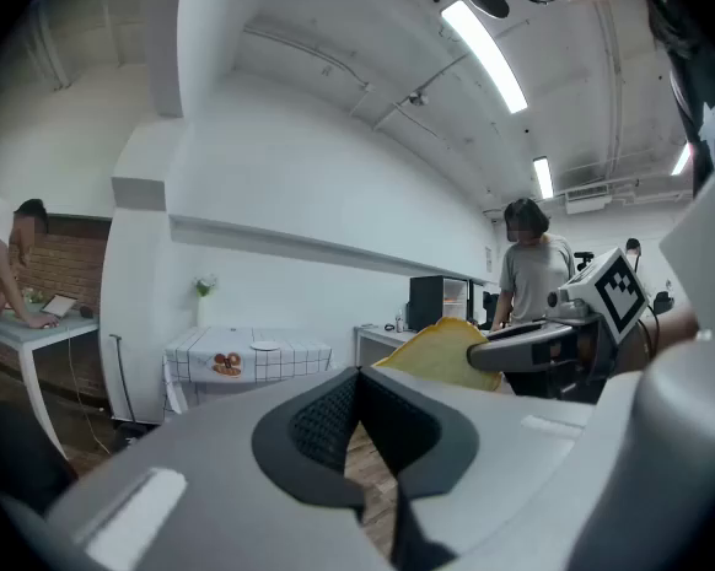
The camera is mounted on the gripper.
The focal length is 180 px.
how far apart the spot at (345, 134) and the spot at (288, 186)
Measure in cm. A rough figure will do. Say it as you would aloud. ninety-eight centimetres
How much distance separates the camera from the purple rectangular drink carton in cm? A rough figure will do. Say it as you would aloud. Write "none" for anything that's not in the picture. none
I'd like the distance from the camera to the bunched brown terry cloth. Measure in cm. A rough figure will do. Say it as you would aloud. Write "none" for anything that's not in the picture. none
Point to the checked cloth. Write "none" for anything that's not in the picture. (248, 355)
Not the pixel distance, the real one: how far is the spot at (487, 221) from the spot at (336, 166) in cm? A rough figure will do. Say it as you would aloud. four hundred three centimetres
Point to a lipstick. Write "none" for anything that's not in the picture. none
